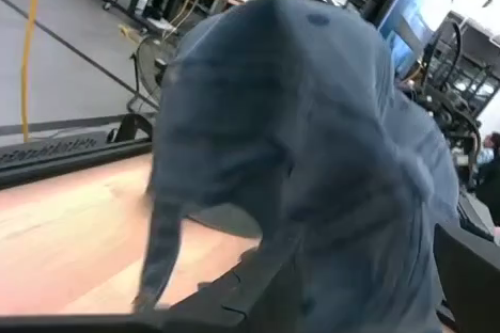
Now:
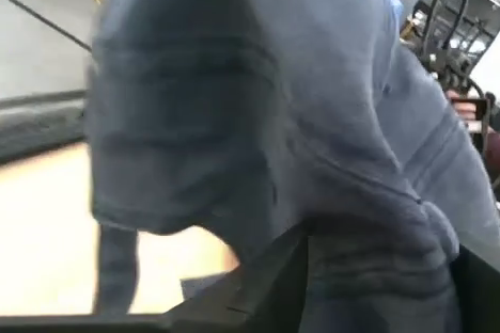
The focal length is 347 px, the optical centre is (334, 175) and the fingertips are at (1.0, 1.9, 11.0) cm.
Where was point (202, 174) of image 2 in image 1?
[237, 162]
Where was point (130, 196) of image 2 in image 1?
[183, 175]
